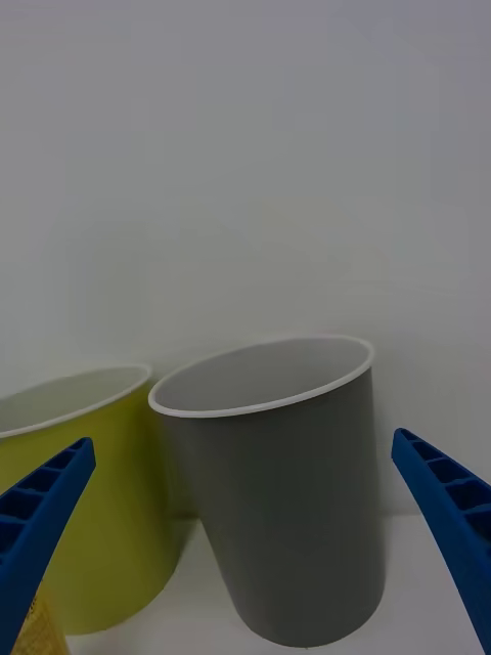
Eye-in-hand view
Prompt: Who's closer to the camera, the light green bin at x=123, y=511 or the can at x=47, y=626?
Response: can

Prompt: For my depth test, please say which of the gray bin at x=297, y=511 and point x=173, y=320 is the farther object.
Response: point x=173, y=320

Prompt: Looking at this photo, what's the depth of point x=361, y=217 (centimeters)? Digits only.
Response: 42.0

Prompt: How far off is point x=127, y=236 from whoever took this picture (centimeters)? Digits only.
Response: 49.2

Prompt: I'd like the distance from the camera to point x=457, y=431. Measure in centimeters. Digits only.
Response: 44.6

Prompt: Where along the depth axis is point x=461, y=244, counting from the camera (centimeters)? Digits only.
Response: 40.2

Prompt: Depth estimate for point x=16, y=243, please. Measure in centimeters. Digits only.
Response: 53.5

Prompt: Please tell me the depth of point x=84, y=630 as seen from the camera. Measure in centimeters. Digits only.
Response: 40.6

